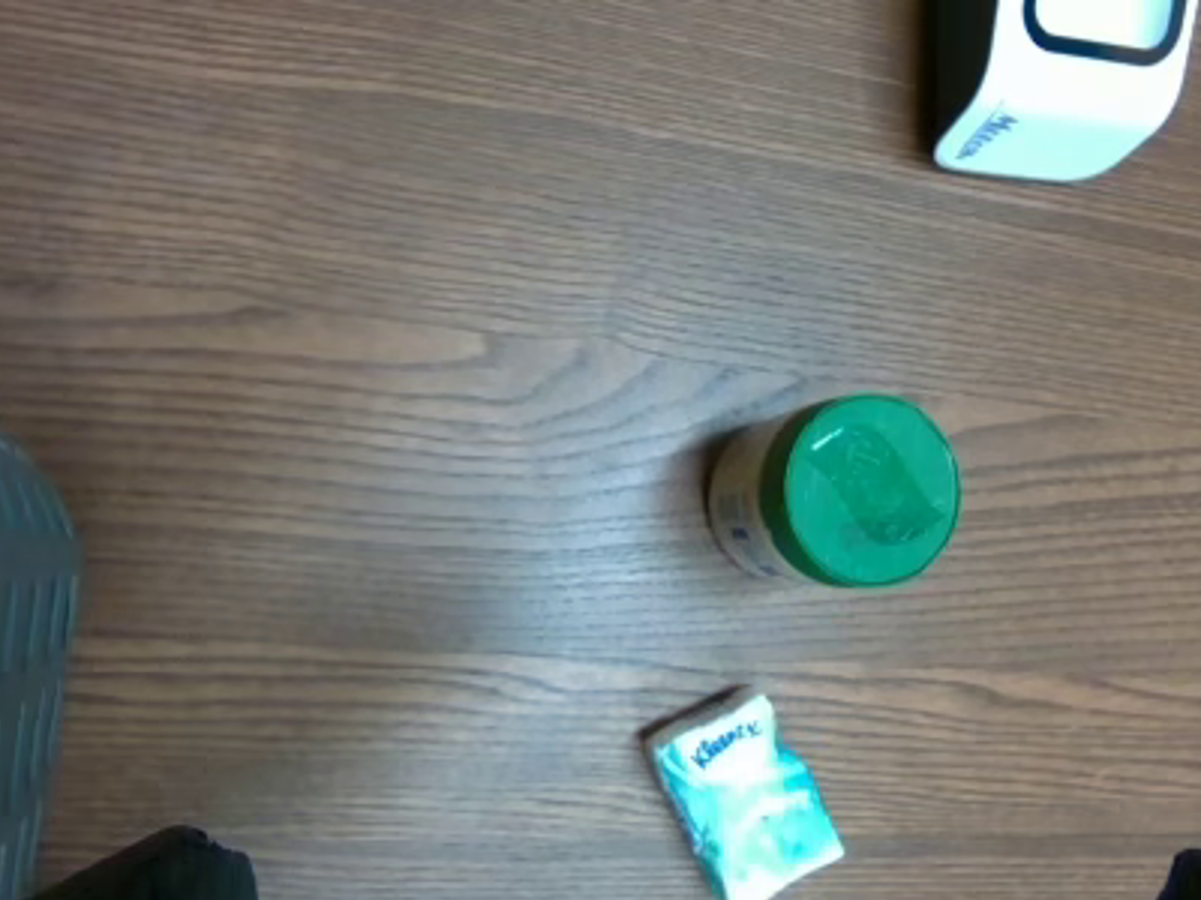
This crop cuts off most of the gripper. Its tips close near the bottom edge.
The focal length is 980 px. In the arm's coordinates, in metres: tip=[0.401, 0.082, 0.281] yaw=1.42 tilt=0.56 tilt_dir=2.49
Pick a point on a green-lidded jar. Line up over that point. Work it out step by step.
Green-lidded jar: at (839, 478)
Spot straight below the gripper: (469, 648)
Offset right in the image ~ 0.111 m
Offset up in the image ~ 0.061 m
Image right, in the arm's axes = (cos(yaw), sin(yaw)) = (cos(1.42), sin(1.42)) = (0.150, 0.989)
Image up, in the arm's axes = (-sin(yaw), cos(yaw)) = (-0.989, 0.150)
Move = offset right * image right + offset up * image up = 0.111 * (0.150, 0.989) + 0.061 * (-0.989, 0.150) = (-0.044, 0.119) m
New position = tip + move = (0.401, 0.082) + (-0.044, 0.119) = (0.357, 0.201) m
Length of the move = sqrt((-0.044)**2 + 0.119**2) = 0.127 m
Lined up before moving (within 0.02 m)? 0.127 >= 0.02, so no
